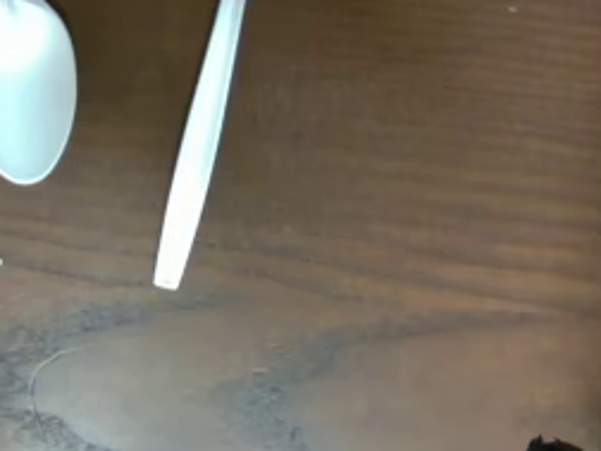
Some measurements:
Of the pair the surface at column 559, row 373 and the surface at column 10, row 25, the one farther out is the surface at column 559, row 373.
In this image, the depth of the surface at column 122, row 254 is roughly 24.9 centimeters.
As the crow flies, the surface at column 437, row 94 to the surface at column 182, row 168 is 8.6 centimeters.
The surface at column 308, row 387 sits 26.4 centimeters from the camera.
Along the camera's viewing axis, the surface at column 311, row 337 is 26.3 centimeters out.
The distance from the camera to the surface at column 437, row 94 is 26.3 centimeters.
